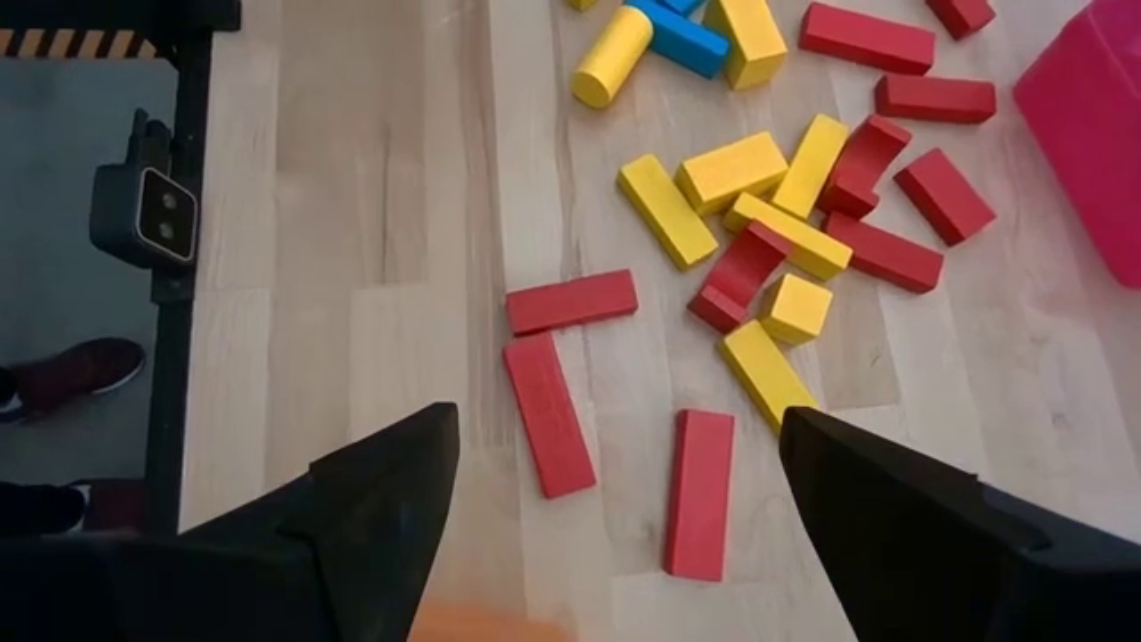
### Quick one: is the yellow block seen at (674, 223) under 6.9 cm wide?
yep

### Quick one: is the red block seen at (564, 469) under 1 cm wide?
nope

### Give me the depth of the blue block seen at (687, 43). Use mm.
Its depth is about 376 mm.

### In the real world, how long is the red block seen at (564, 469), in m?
0.088 m, roughly.

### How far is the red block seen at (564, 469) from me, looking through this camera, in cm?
It's about 31.9 cm away.

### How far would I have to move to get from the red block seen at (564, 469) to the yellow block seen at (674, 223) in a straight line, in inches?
6.3 in

